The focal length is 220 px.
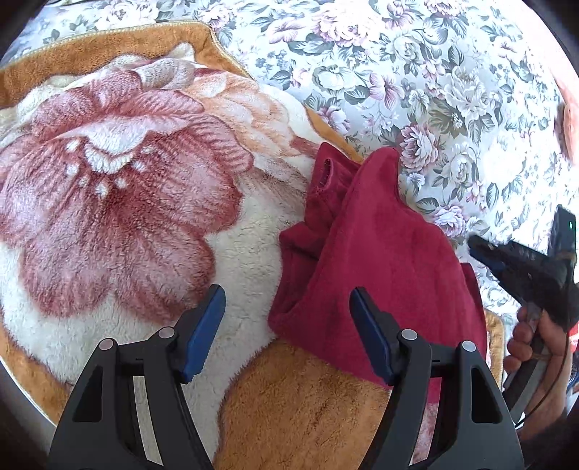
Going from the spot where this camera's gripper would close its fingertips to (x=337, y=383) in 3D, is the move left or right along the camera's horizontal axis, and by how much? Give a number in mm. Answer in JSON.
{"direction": "right", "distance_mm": 37}

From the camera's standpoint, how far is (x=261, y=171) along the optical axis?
0.633 feet

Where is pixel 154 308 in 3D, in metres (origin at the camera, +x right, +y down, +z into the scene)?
(-0.071, 0.038, 0.099)

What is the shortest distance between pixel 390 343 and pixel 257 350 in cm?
8.0

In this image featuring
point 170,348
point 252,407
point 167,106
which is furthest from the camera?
point 167,106

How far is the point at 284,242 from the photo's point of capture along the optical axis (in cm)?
16.3

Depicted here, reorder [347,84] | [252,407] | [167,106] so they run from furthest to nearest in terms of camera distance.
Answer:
[347,84] > [167,106] > [252,407]

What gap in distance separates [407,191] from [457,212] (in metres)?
0.11

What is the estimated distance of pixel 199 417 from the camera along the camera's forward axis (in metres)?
0.09

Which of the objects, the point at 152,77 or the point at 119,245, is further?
the point at 152,77

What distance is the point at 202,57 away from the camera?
0.933 feet

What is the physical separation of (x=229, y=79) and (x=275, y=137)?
0.12 m

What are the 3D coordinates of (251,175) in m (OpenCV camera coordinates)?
(-0.030, -0.052, 0.184)

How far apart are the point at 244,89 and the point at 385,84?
0.22 meters

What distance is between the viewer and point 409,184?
33.7 centimetres

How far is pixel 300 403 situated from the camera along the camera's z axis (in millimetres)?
116

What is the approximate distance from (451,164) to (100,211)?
0.46 metres

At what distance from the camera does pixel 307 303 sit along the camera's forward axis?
0.405ft

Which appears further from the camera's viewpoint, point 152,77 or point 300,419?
point 152,77

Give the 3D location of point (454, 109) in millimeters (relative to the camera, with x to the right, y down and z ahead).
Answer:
(293, -223, 259)

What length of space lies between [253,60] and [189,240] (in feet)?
1.18

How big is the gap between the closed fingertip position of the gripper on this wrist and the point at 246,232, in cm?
5.4

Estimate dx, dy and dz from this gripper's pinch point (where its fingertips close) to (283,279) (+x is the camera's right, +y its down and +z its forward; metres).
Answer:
(-0.002, -0.006, 0.020)

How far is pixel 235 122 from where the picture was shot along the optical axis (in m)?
0.20

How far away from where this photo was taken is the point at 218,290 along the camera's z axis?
10.5 centimetres

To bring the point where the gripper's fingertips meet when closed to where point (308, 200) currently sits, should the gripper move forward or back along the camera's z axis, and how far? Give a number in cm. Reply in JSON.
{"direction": "forward", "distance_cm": 4.5}

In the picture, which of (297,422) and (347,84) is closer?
(297,422)
